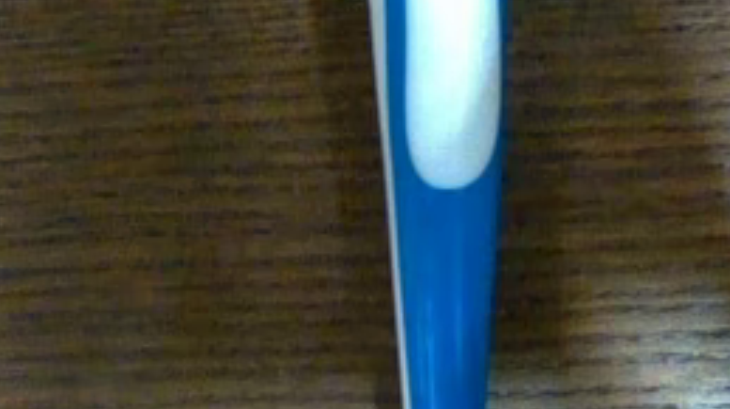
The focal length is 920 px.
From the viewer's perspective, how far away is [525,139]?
81 millimetres

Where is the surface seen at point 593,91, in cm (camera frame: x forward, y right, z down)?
(8.0, 2.0, -1.0)

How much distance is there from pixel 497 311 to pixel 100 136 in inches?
1.55

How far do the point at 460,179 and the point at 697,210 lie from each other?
26 mm

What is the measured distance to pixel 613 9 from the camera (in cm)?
7.8

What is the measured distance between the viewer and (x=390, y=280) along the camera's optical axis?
0.085 meters

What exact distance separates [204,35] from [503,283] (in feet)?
0.114

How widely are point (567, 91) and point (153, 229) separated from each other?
0.039m

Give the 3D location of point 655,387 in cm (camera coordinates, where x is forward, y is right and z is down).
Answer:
(8.9, 2.9, 1.8)

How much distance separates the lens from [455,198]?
2.87 inches

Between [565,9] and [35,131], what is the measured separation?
4.7 centimetres

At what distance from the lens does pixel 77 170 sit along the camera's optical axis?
82mm

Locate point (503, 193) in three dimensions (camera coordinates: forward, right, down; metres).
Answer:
(0.081, 0.012, -0.001)

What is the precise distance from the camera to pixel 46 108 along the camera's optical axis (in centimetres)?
8.0

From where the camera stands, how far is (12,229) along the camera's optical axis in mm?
83

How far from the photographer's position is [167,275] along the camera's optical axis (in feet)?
0.278

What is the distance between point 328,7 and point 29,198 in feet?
0.104

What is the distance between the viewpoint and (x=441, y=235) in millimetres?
74
